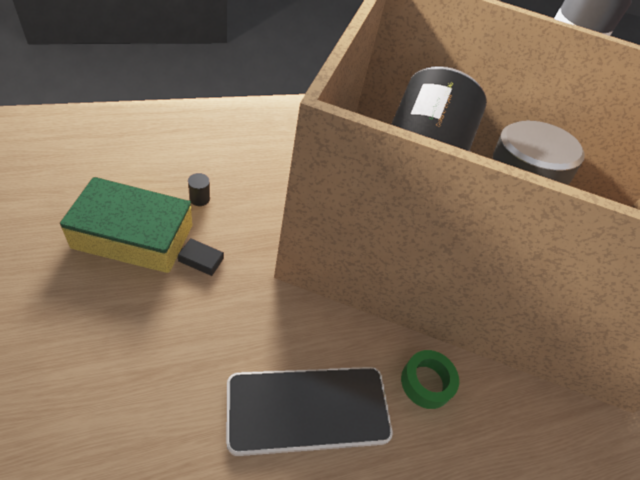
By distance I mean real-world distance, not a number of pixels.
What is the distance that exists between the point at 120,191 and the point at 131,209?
27 mm

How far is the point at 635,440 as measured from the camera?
450 mm

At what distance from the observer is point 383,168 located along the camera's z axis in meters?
0.344

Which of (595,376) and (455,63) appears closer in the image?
(595,376)

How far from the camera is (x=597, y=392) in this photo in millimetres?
461

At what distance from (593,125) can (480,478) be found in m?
0.390

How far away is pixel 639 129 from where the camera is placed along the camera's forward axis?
51.6 centimetres

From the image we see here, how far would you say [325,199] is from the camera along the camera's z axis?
387 mm

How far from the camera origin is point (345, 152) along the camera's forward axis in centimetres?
34.5

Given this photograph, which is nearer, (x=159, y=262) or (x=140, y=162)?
(x=159, y=262)

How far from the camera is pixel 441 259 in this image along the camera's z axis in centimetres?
39.5

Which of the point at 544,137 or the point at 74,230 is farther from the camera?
the point at 544,137

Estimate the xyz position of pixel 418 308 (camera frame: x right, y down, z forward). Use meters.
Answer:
(0.094, 0.065, 0.455)

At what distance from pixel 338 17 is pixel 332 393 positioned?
2381 millimetres

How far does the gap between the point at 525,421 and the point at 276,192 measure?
356 millimetres

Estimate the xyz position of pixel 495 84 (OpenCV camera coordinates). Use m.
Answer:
(0.196, -0.173, 0.531)

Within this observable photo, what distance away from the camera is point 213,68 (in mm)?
2000
